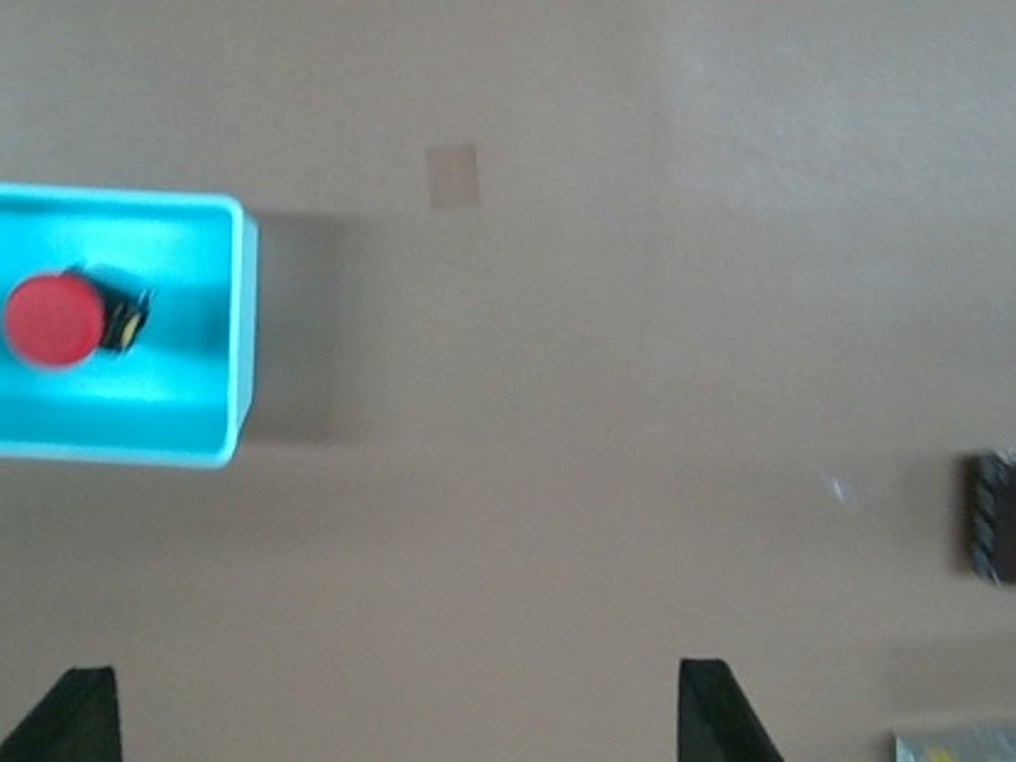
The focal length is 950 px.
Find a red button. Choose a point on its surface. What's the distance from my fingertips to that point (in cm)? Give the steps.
Where the fingertips would meet: at (404, 686), depth ≈ 16.4 cm
Red button: at (52, 323), depth ≈ 36.7 cm
Ahead = object depth - fingertip depth = 36.7 - 16.4 = 20.3 cm
Right of the fingertips ≈ -15.0 cm
Down from the fingertips ≈ -6.4 cm
Distance = √(ahead² + right² + down²) = √(20.3² + (-15.0)² + (-6.4)²) = 26.0 cm
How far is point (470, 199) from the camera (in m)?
0.446
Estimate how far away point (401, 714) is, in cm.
47.3
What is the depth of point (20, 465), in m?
0.453
